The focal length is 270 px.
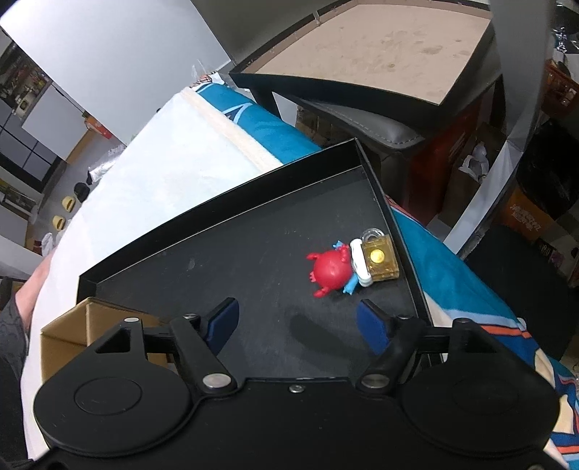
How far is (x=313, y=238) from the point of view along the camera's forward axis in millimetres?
220

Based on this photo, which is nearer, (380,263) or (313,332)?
(380,263)

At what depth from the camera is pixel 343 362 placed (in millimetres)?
176

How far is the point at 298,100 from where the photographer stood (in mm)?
346

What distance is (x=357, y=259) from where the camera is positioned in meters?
0.17

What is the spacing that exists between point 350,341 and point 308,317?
37 millimetres

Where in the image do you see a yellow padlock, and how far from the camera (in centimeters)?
(380, 259), 16.9 centimeters

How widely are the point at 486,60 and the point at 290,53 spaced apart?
33.2 centimetres

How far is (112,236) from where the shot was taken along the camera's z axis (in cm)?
34.5

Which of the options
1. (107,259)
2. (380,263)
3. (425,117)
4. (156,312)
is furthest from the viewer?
(107,259)

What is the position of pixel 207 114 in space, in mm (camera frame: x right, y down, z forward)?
(-129, -181, 347)

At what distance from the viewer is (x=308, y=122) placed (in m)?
0.67

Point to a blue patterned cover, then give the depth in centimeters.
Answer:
[452, 275], 17.9 centimeters

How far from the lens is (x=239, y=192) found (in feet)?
0.76

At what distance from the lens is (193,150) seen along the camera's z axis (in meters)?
0.33

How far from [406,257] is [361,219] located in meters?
0.06

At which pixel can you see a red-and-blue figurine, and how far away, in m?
(335,269), 0.175 m

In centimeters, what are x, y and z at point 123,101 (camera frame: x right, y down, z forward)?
(-88.4, -70.3, 103.0)

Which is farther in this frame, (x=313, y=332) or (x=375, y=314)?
(x=313, y=332)

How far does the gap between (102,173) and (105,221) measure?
1.30m
